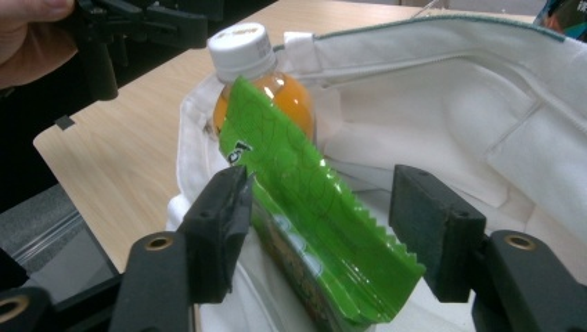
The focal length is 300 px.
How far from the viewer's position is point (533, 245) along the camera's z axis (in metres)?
0.063

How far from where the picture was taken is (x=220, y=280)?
73 millimetres

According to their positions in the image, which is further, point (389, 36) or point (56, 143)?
point (56, 143)

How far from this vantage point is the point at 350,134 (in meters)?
0.296

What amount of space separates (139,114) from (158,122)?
5.3 cm

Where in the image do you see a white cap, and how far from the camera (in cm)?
(238, 46), 13.6 cm

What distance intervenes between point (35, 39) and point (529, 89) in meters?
0.345

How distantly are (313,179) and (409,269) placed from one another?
33mm

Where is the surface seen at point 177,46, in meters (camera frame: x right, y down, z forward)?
(-0.085, -0.089, 0.220)

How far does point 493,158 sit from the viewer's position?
0.658ft

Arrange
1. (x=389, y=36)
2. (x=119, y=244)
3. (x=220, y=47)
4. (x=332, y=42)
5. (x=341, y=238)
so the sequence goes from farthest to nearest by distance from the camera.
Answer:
(x=119, y=244)
(x=332, y=42)
(x=389, y=36)
(x=220, y=47)
(x=341, y=238)

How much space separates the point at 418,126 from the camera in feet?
0.845

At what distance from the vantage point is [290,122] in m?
0.093

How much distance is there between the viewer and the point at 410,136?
0.266 meters

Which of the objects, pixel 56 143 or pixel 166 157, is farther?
pixel 56 143

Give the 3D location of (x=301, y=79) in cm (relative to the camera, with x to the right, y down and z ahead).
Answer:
(0.6, -7.0, 24.0)

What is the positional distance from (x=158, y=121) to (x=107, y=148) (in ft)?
0.251

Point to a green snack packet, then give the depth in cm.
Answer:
(305, 201), 9.4 cm

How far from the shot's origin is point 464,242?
0.232ft
